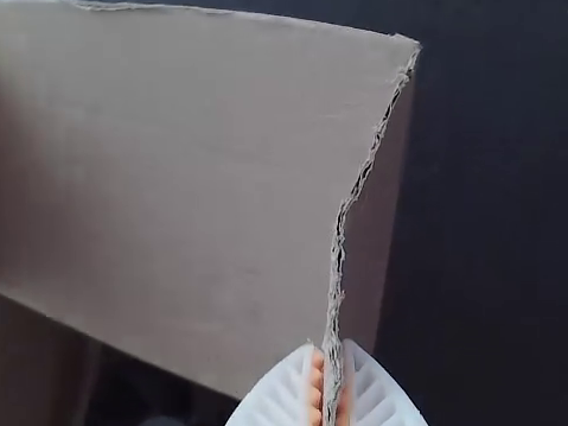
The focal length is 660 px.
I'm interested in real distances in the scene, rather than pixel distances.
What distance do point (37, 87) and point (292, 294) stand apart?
0.111m

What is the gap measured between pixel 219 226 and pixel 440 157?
137mm

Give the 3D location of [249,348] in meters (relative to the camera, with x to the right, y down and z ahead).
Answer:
(-0.011, 0.043, 0.205)

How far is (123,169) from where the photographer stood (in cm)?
20.1

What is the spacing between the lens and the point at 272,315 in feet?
0.652

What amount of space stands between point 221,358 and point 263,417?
0.075 metres

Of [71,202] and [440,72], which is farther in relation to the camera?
[440,72]

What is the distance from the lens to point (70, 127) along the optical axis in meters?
0.204

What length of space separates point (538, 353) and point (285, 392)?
16.5 cm

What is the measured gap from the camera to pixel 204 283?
0.203m

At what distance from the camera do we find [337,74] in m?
0.170

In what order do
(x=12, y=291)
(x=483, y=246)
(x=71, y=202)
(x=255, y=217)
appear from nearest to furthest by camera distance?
1. (x=255, y=217)
2. (x=71, y=202)
3. (x=12, y=291)
4. (x=483, y=246)

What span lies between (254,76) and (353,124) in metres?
0.031

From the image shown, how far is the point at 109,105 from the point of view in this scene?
196mm

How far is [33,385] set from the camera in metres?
0.280

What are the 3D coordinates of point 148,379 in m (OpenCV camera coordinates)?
(-0.061, 0.073, 0.279)

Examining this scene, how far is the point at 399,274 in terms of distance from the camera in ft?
0.948

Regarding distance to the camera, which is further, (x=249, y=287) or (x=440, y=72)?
(x=440, y=72)

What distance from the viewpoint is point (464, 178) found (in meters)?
0.289

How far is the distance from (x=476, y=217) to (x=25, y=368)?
21.8 centimetres

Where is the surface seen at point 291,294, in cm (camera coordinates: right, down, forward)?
(0.2, 2.4, 19.4)

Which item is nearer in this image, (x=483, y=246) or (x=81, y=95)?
(x=81, y=95)

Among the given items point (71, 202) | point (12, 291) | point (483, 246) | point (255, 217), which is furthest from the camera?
point (483, 246)
